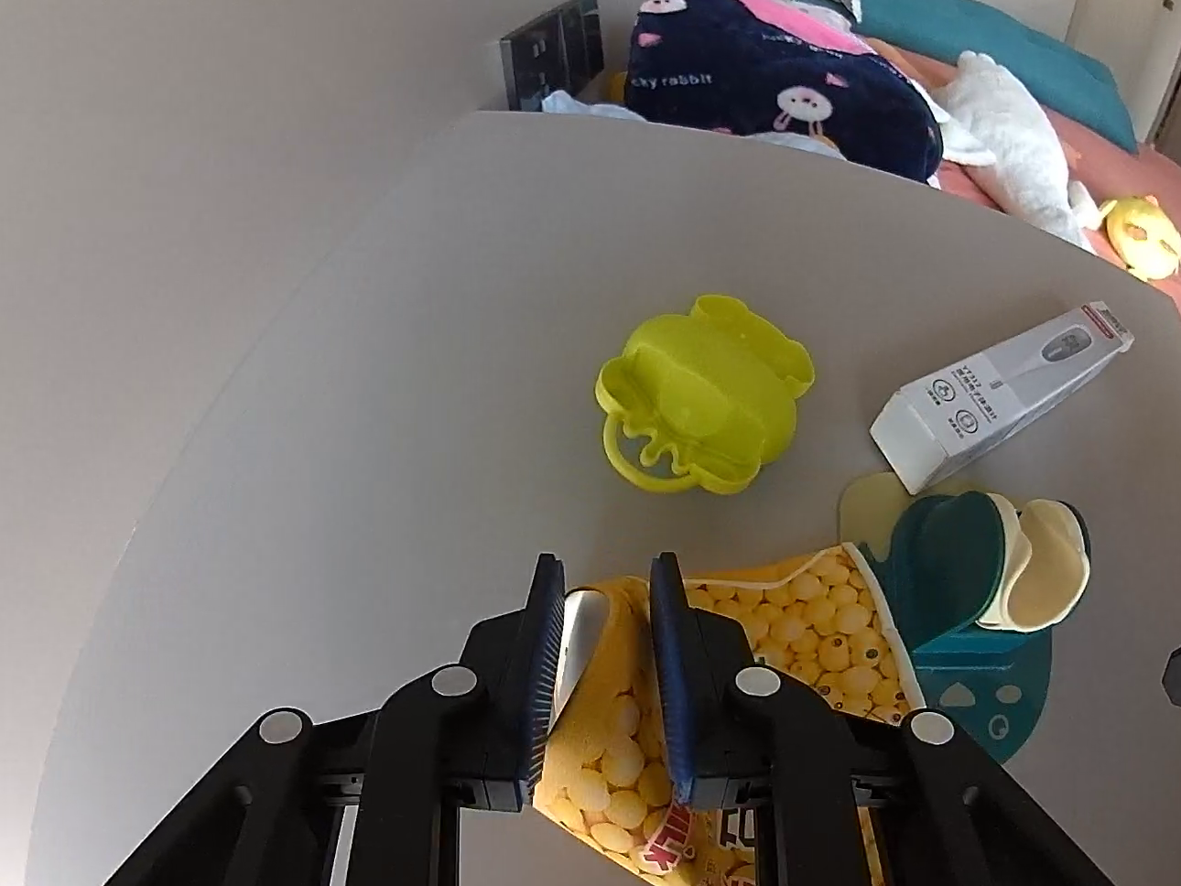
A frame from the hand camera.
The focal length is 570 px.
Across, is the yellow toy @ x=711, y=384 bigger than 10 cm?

Nope.

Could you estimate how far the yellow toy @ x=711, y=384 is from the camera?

The yellow toy @ x=711, y=384 sits about 14.8 cm away.

